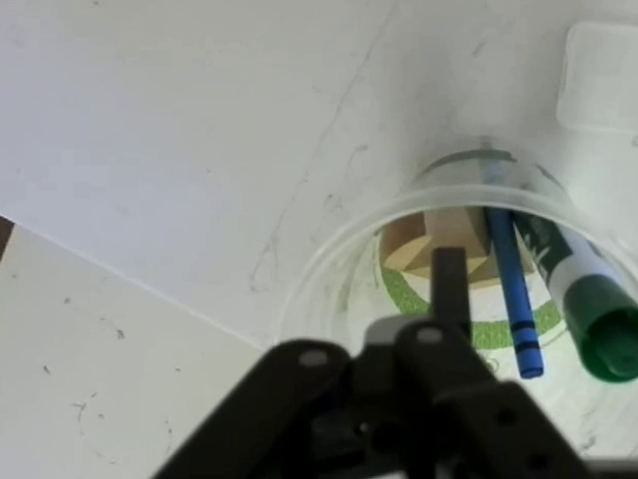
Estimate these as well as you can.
What's the distance to point [479, 161] from the camera position? The camera is 26.6 cm from point [479, 161].
I'd like the distance from the camera to point [101, 303]. About 59.9 cm from the camera.
What distance separates point [626, 430] from the camera? About 30.4 cm from the camera.
